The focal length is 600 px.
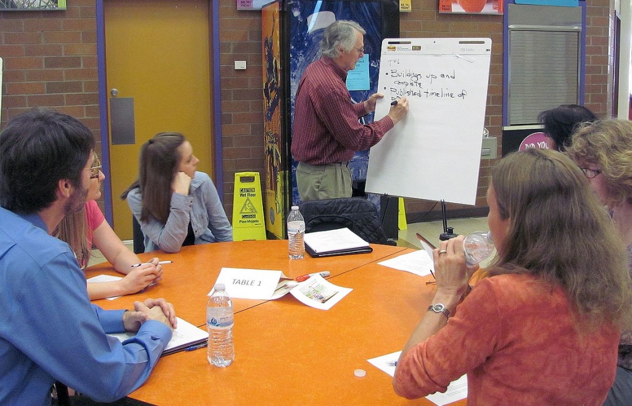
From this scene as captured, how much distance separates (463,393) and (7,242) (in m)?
1.08

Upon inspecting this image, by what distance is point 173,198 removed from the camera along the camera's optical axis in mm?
2611

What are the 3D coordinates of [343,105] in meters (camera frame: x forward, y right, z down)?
(3.46, 0.16, -0.56)

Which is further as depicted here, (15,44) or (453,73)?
(15,44)

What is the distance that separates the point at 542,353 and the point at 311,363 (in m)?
0.60

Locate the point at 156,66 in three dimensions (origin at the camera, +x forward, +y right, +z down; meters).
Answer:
(5.09, -1.36, -1.16)

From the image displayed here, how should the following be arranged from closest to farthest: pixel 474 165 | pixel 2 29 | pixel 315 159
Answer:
pixel 474 165, pixel 315 159, pixel 2 29

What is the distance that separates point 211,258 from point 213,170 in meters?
2.94

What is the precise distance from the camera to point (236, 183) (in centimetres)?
527

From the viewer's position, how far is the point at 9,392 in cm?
125

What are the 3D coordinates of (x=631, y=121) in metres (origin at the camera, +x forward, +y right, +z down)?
(2.01, 1.06, -0.28)

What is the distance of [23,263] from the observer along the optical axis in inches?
48.4

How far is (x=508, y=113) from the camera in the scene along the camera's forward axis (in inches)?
236

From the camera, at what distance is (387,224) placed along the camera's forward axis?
5.05 metres

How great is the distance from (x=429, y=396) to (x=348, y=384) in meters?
0.19

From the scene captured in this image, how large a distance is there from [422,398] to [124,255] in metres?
1.40

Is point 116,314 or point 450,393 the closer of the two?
point 450,393

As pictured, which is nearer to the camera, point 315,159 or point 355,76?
point 315,159

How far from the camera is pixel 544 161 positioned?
1.21 metres

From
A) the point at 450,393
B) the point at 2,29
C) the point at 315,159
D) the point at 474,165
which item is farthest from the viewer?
the point at 2,29

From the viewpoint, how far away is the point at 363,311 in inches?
74.6

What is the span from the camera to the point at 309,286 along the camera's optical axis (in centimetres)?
207

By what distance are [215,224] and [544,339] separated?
2.02 m
